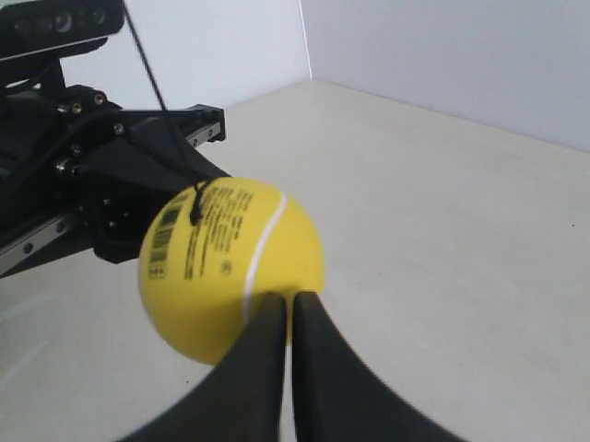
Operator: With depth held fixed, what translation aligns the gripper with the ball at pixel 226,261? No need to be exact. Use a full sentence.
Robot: In the wrist camera view, aligning the jaws with the ball at pixel 226,261 takes a move of 0.02 m left and 0.02 m up.
